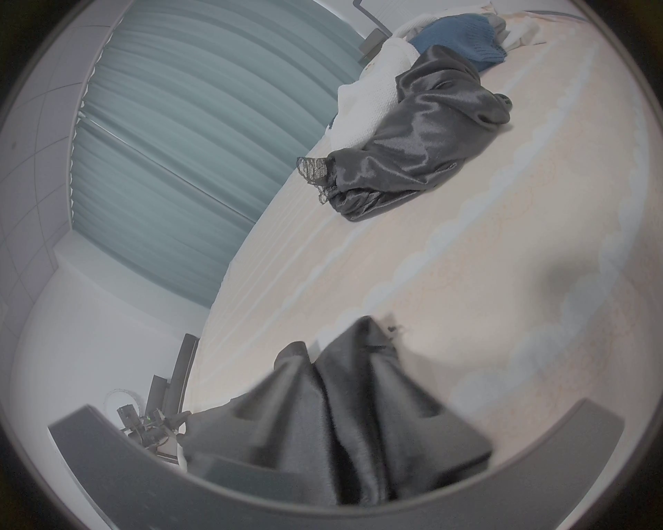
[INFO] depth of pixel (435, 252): 0.100 metres
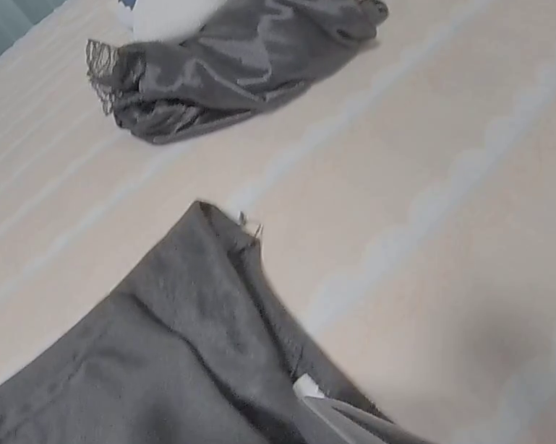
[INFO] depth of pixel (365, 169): 0.200 metres
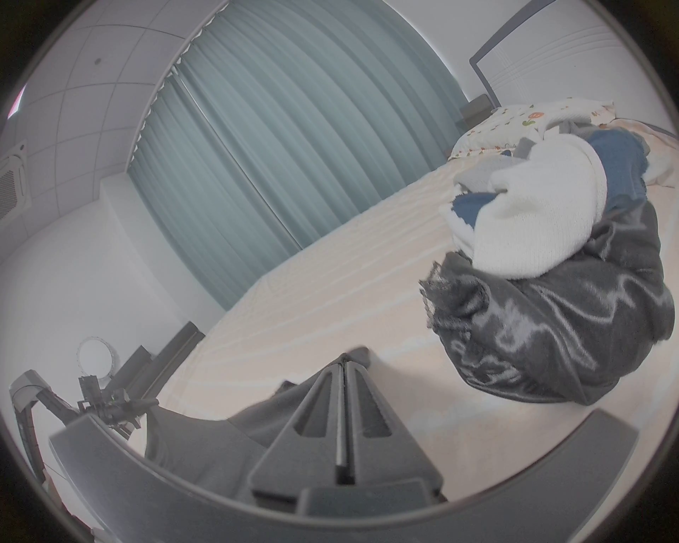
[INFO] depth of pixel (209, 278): 1.919 metres
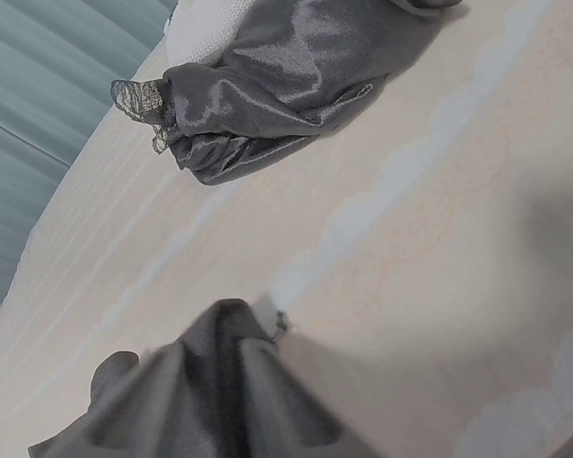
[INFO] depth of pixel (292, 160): 0.139 metres
